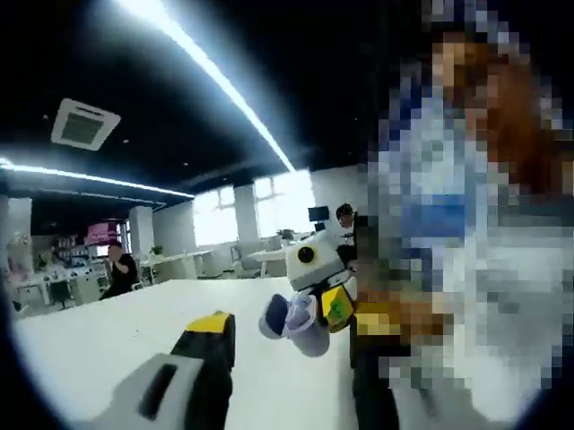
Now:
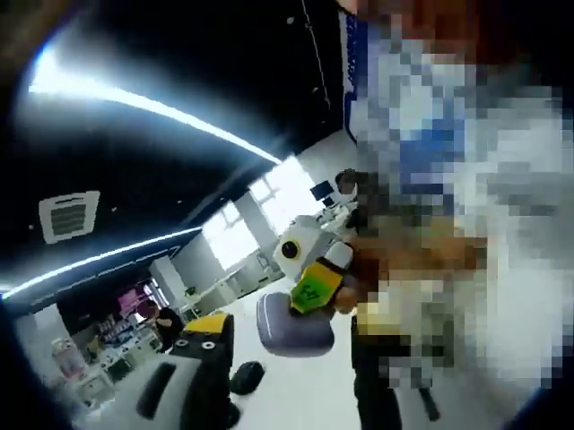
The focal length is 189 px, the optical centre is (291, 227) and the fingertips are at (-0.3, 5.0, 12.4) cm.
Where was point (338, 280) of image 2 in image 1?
[350, 308]
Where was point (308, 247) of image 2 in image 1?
[324, 260]
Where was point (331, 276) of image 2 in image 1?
[347, 302]
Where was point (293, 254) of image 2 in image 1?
[308, 260]
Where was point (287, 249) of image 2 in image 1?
[303, 253]
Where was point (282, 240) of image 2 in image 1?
[302, 244]
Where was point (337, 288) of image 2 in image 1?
[350, 314]
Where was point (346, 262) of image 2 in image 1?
[356, 296]
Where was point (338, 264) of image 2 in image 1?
[350, 295]
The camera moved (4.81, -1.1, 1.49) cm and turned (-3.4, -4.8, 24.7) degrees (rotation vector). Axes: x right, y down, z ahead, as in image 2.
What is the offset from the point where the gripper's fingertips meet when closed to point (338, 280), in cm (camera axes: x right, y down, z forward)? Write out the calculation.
Same point in image 1: (350, 308)
Lens distortion: too large to triangulate
Depth ≈ 13.3 cm
Right of the camera ≈ 3.5 cm
Down from the camera ≈ 4.0 cm
From the fingertips = (right, down, depth) - fingertips = (3.5, 4.0, 13.3) - (-0.3, 5.0, 12.4) = (3.8, -1.0, 0.9) cm
If I closed now, would that point be between the fingertips? maybe
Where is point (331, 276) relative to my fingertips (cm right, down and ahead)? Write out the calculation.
Same point in image 1: (347, 302)
Lens distortion: too large to triangulate
Depth ≈ 13.6 cm
Right of the camera ≈ 3.0 cm
Down from the camera ≈ 3.7 cm
From the fingertips = (right, down, depth) - fingertips = (3.0, 3.7, 13.6) - (-0.3, 5.0, 12.4) = (3.3, -1.3, 1.2) cm
If I closed now, would that point be between the fingertips? maybe
